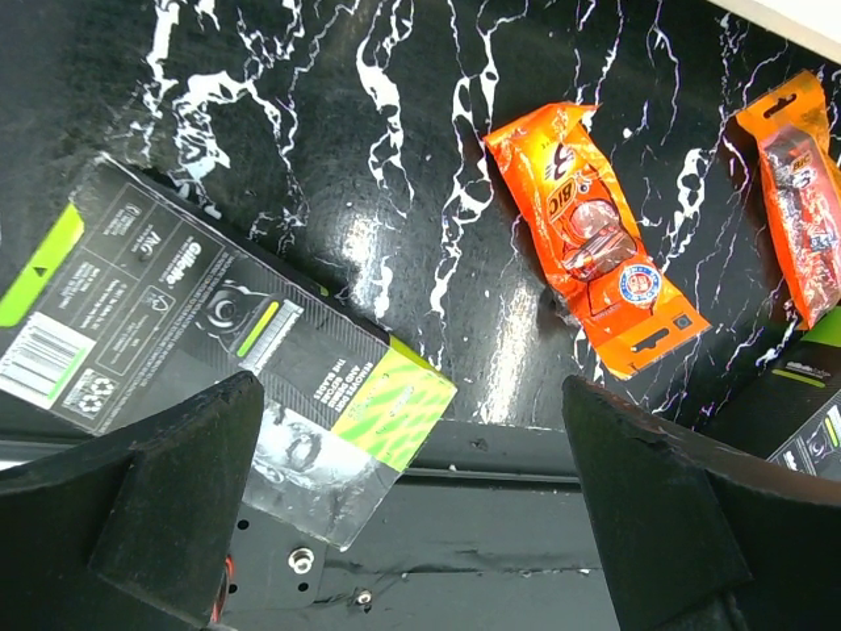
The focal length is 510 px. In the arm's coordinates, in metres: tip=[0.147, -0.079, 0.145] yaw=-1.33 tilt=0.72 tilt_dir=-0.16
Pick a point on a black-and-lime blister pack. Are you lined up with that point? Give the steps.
Black-and-lime blister pack: pixel (138, 303)
Where the gripper would land if it went straight down: (355, 322)
Error right in the image ≈ -0.086 m
Error up in the image ≈ 0.014 m
Image right, in the arm's axes = (cos(yaw), sin(yaw)) = (cos(-1.33), sin(-1.33)) = (0.238, -0.971)
Image up, in the arm's axes = (-sin(yaw), cos(yaw)) = (0.971, 0.238)
Move = error right × image right + error up × image up = -0.086 × (0.238, -0.971) + 0.014 × (0.971, 0.238) = (-0.007, 0.087) m
Target = tip + move = (0.147, -0.079) + (-0.007, 0.087) = (0.140, 0.008) m
Distance to move = √((-0.007)² + 0.087²) = 0.087 m
Lined up (within 0.02 m)? 0.087 ≥ 0.02, so no
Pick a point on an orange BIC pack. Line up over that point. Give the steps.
Orange BIC pack: pixel (635, 316)
Where the gripper would land if it went straight down: (355, 322)
Error right in the image ≈ 0.176 m
Error up in the image ≈ -0.012 m
Image right, in the arm's axes = (cos(yaw), sin(yaw)) = (cos(-1.33), sin(-1.33)) = (0.238, -0.971)
Image up, in the arm's axes = (-sin(yaw), cos(yaw)) = (0.971, 0.238)
Move = error right × image right + error up × image up = 0.176 × (0.238, -0.971) + (-0.012) × (0.971, 0.238) = (0.030, -0.174) m
Target = tip + move = (0.147, -0.079) + (0.030, -0.174) = (0.177, -0.253) m
Distance to move = √(0.030² + (-0.174)²) = 0.177 m
Lined up already (within 0.02 m)? 0.177 ≥ 0.02, so no
